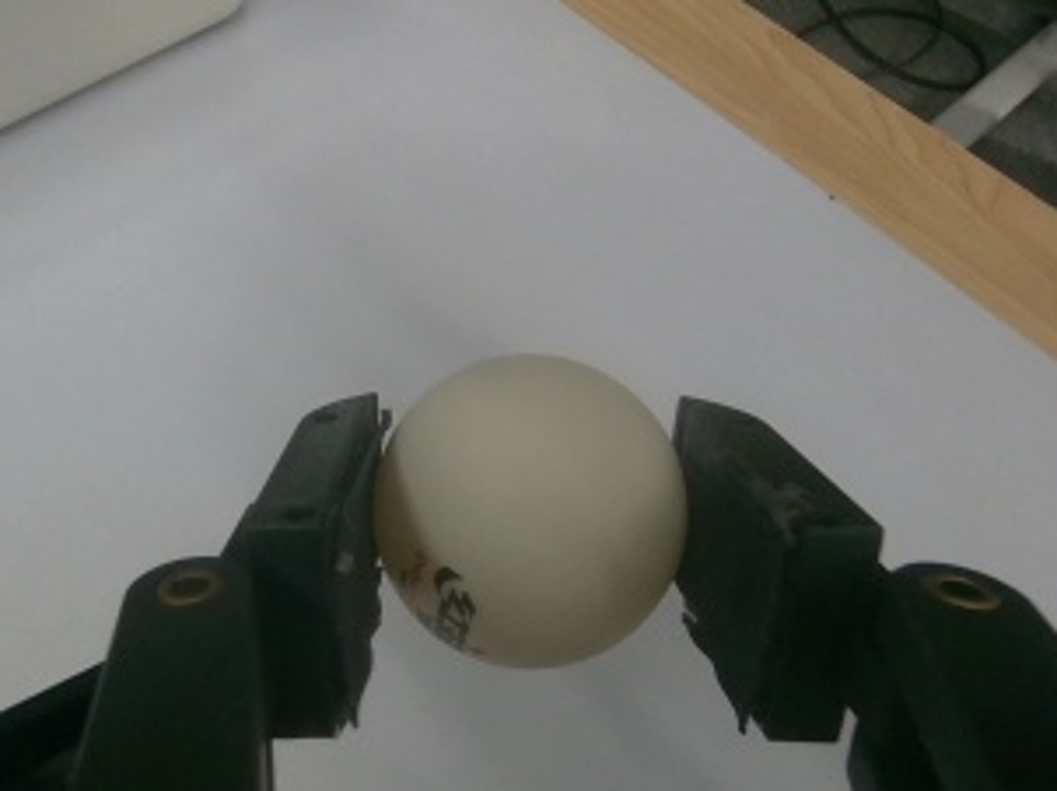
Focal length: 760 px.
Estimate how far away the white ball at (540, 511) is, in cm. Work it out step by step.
Real size ≈ 3.6 cm
Endpoints: (376, 511), (684, 511)
Size in the image = 684 - 376 = 308 px
Depth = focal length * real size / size in the image = 760 * 3.6 / 308 = 8.9 cm
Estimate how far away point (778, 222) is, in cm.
28.7
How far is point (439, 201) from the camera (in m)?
0.278
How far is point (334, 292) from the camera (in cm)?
25.7
